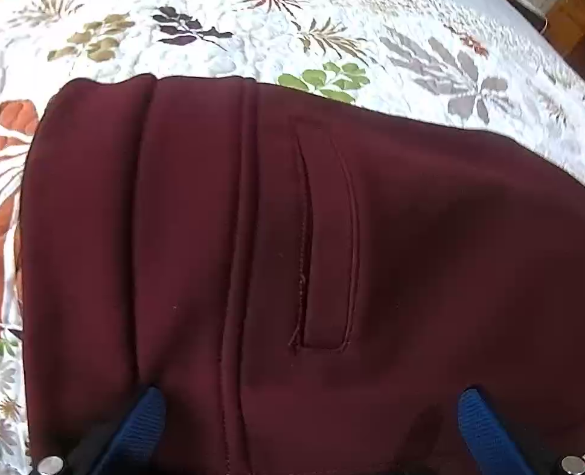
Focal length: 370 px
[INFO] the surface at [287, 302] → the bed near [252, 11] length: 12.5 inches
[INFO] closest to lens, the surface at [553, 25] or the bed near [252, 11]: the bed near [252, 11]
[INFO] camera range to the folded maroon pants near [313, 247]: 5.0 inches
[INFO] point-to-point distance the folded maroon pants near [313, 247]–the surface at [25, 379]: 4.1 inches
